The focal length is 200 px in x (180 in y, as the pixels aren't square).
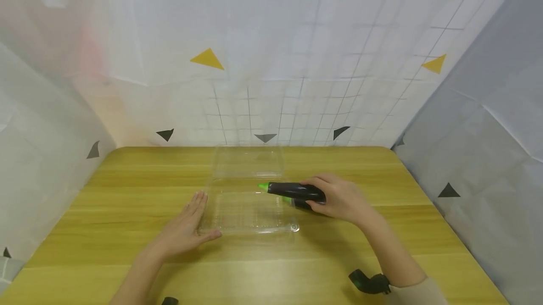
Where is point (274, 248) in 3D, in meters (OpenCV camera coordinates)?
(0.019, 0.245, 0.472)

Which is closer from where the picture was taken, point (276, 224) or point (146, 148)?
point (276, 224)

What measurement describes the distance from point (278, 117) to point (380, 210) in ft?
1.394

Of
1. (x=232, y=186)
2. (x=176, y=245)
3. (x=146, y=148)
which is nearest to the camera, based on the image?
(x=176, y=245)

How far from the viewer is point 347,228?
51.1 cm

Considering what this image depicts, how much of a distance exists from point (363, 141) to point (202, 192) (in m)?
0.586

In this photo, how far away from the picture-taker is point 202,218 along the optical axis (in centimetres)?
45.1

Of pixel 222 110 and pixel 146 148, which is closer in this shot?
pixel 222 110

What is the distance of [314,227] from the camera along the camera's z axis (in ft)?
1.684

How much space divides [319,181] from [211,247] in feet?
0.987

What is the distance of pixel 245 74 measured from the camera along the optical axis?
0.498m

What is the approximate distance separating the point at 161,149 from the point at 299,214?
534 mm

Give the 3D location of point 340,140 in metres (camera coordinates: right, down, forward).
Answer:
(0.273, -0.056, 0.737)

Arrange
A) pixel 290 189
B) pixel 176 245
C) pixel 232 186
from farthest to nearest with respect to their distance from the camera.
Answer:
1. pixel 232 186
2. pixel 290 189
3. pixel 176 245

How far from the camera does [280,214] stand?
53.0cm

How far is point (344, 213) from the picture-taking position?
0.361 meters

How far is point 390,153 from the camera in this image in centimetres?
75.3

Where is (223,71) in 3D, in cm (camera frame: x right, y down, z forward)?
(-10.2, -22.0, 48.9)

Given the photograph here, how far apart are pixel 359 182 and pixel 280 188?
1.117 ft

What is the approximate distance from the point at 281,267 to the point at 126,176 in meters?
0.519

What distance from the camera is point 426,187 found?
24.83 inches

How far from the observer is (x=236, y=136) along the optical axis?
2.268 ft

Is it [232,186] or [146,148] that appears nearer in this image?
[232,186]
